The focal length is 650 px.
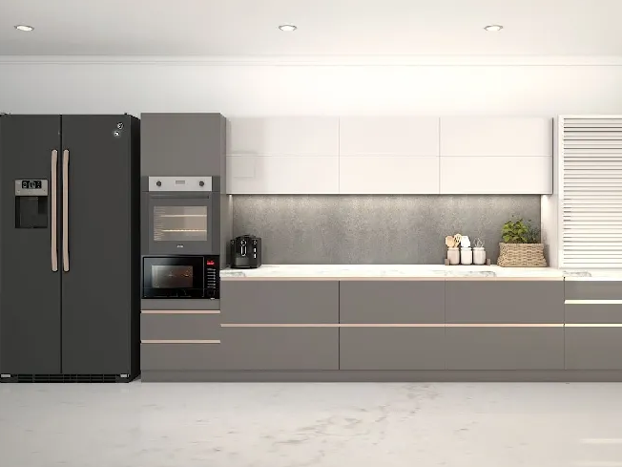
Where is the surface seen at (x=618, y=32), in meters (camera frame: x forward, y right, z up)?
(4.66, 2.27, 1.48)

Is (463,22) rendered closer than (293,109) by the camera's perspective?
Yes

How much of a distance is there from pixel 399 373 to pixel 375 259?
1097 millimetres

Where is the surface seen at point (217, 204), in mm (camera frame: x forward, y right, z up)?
(5001, -715, 219)

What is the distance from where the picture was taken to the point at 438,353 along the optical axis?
4.89 m

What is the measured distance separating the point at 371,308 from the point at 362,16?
83.7 inches

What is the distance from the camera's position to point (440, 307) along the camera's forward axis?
490 cm

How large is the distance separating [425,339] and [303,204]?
1.59 m

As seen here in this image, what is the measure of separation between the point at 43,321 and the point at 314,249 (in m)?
2.20

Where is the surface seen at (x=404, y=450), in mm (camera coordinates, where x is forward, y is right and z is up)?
(3484, 502, -1167)

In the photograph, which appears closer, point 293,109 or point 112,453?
point 112,453

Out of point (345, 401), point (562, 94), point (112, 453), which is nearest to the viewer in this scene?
point (112, 453)

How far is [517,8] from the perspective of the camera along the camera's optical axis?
413cm

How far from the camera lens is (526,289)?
484 cm

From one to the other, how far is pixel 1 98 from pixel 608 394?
5.40 meters

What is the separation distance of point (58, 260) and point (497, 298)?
131 inches

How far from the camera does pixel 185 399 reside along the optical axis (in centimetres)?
455

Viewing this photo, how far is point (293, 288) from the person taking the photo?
4962mm

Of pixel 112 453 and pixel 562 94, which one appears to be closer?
pixel 112 453

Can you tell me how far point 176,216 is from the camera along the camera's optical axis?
16.5 feet

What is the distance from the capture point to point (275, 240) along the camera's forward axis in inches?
223

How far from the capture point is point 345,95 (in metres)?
5.51

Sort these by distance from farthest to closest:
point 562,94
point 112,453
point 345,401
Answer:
point 562,94 → point 345,401 → point 112,453
